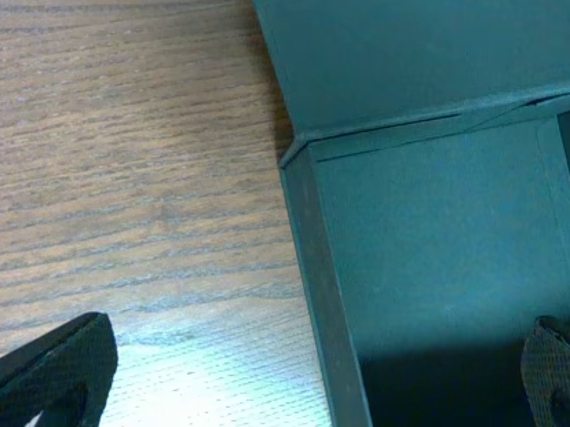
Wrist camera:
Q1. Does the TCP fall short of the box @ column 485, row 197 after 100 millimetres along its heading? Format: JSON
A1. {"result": true}

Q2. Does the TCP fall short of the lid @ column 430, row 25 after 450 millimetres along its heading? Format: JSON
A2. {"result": false}

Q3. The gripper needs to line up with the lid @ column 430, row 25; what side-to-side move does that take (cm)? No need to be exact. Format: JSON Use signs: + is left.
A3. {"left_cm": -6}

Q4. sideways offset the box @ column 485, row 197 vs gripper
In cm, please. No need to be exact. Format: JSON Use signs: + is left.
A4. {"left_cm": -11}

